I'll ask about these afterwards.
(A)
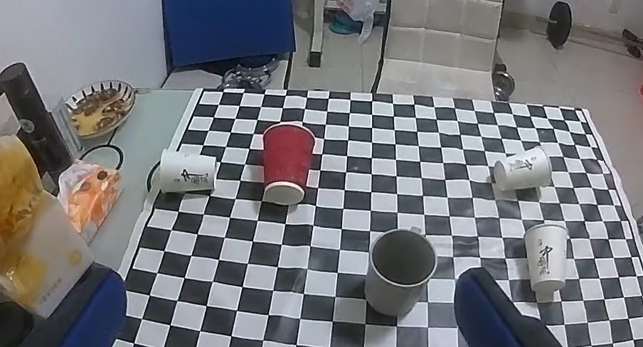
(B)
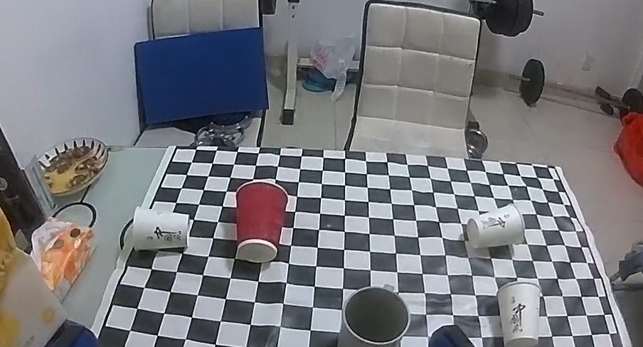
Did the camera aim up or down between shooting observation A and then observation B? up
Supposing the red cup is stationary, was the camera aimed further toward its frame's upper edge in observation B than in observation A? yes
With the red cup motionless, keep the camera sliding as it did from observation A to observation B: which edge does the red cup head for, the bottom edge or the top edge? the bottom edge
